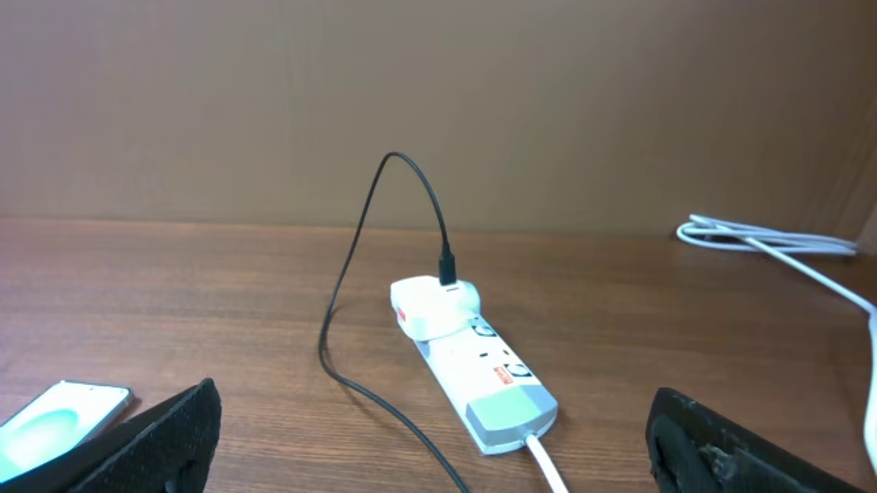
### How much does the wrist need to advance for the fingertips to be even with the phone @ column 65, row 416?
16.1 centimeters

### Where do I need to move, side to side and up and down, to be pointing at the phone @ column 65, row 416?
left: 26.5 centimeters and down: 17.1 centimeters

